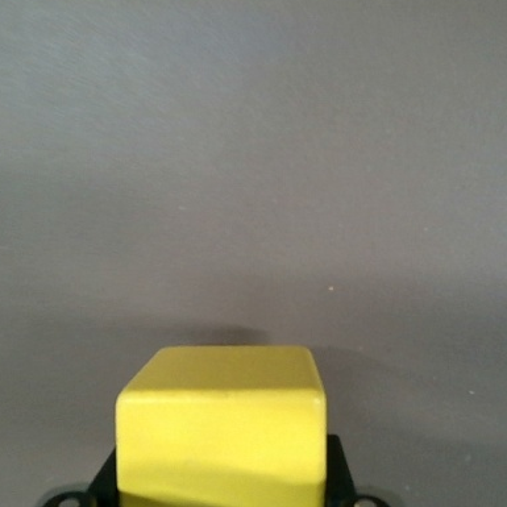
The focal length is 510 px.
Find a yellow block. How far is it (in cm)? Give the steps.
Location: (221, 423)
Opposite edges: (117, 465), (324, 465)
Span in the image = 324 − 117 = 207 px
Physical span ≈ 5.0 cm
Depth = focal length × physical span ÷ span in the image = 510 × 5.0 ÷ 207 = 12.3 cm
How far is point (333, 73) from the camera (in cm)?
17.5
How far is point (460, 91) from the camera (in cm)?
17.4
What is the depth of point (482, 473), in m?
0.197
